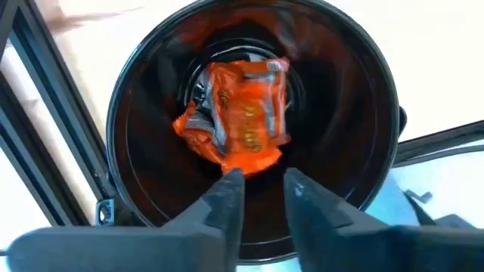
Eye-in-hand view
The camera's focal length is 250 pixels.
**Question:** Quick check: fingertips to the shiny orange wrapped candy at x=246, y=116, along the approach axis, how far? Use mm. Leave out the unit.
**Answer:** 90

